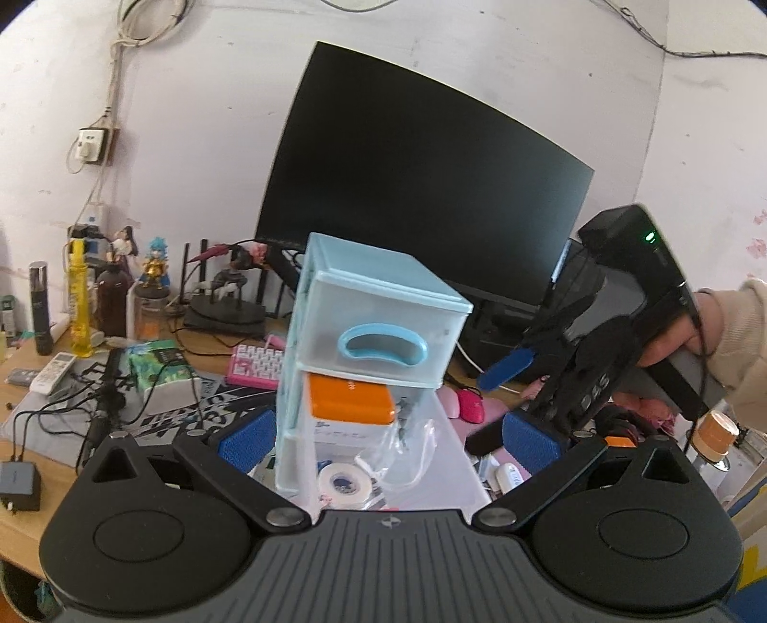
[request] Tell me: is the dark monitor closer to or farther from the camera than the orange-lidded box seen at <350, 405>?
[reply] farther
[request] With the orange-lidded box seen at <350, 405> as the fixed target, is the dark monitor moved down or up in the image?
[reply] down
